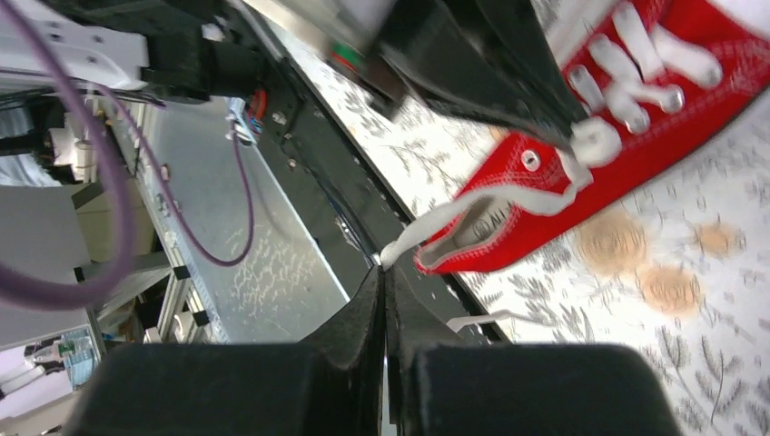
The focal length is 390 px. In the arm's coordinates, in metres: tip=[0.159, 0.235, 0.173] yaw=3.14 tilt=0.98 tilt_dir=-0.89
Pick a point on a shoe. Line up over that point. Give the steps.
Shoe: at (666, 70)
Where the gripper would land: (525, 226)
Error right in the image ~ 0.062 m
Error up in the image ~ 0.081 m
Image right, in the arm's axes = (cos(yaw), sin(yaw)) = (cos(3.14), sin(3.14)) = (-1.000, 0.002)
Image up, in the arm's axes = (-sin(yaw), cos(yaw)) = (-0.002, -1.000)
Move = error right * image right + error up * image up = 0.062 * (-1.000, 0.002) + 0.081 * (-0.002, -1.000) = (-0.062, -0.081) m
Goal = tip + move = (0.159, 0.235) + (-0.062, -0.081) = (0.097, 0.154) m
Distance to move = sqrt((-0.062)**2 + (-0.081)**2) = 0.102 m
Lined up before moving (within 0.02 m)? 0.102 >= 0.02, so no
